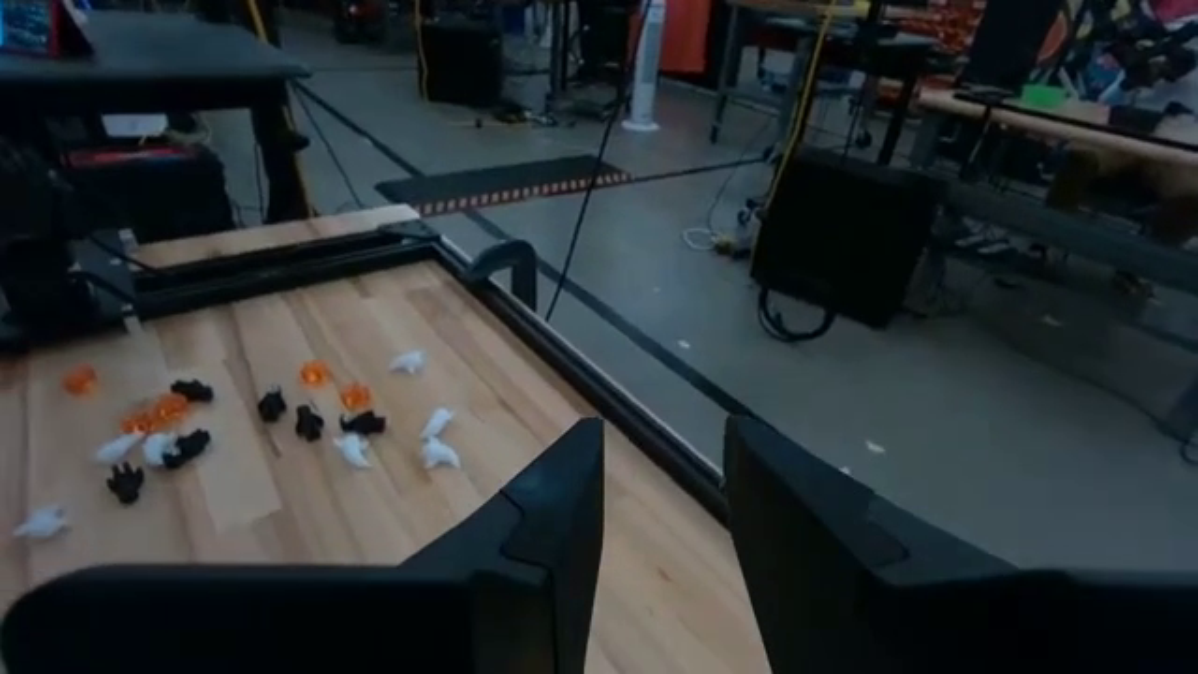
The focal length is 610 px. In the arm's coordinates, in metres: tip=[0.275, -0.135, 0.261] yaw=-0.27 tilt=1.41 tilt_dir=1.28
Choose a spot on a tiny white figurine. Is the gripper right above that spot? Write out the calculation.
Tiny white figurine: at (438, 452)
Spot straight below the gripper: below the image
Error right in the image ≈ -0.115 m
Error up in the image ≈ 0.273 m
Image right, in the arm's axes = (cos(yaw), sin(yaw)) = (cos(-0.27), sin(-0.27)) = (0.964, -0.267)
Image up, in the arm's axes = (-sin(yaw), cos(yaw)) = (0.267, 0.964)
Move = error right × image right + error up × image up = -0.115 × (0.964, -0.267) + 0.273 × (0.267, 0.964) = (-0.038, 0.294) m
New position = tip + move = (0.275, -0.135) + (-0.038, 0.294) = (0.237, 0.159) m
Length of the move = √((-0.038)² + 0.294²) = 0.296 m
Lined up (within 0.02 m)? 0.296 ≥ 0.02, so no
